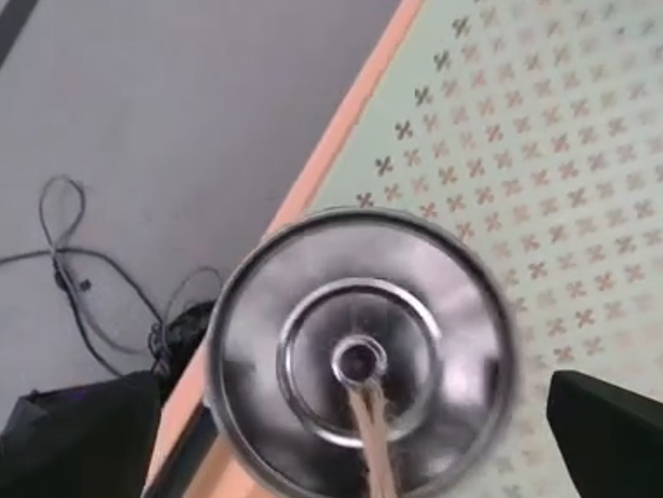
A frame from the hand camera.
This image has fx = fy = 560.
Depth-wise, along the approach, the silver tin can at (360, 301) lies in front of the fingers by 2.6 cm.
